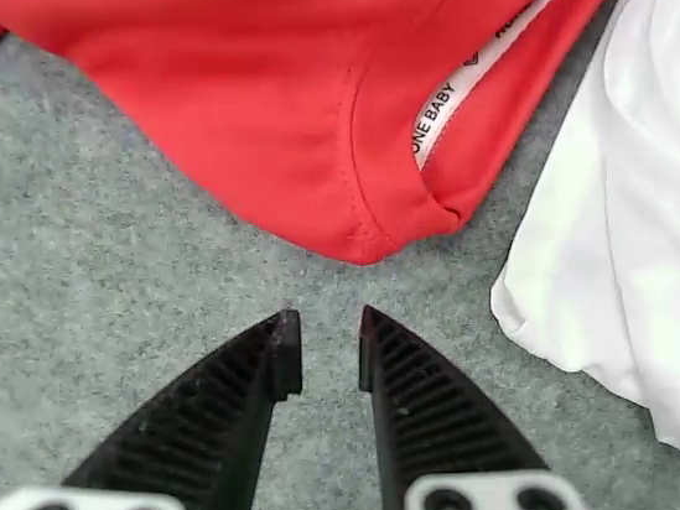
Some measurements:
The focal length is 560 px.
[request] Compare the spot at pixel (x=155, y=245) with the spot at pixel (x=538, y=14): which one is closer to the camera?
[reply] spot at pixel (x=538, y=14)
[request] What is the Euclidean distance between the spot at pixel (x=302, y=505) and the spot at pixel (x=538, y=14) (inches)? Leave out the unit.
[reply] 7.4
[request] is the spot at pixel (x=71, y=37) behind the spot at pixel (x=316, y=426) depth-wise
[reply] nope
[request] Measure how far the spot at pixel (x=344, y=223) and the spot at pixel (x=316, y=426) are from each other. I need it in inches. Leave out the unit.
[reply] 3.3
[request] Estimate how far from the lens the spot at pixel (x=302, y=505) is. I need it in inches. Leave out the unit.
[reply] 8.6
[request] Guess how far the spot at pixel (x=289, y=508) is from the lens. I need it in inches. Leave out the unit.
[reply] 8.6
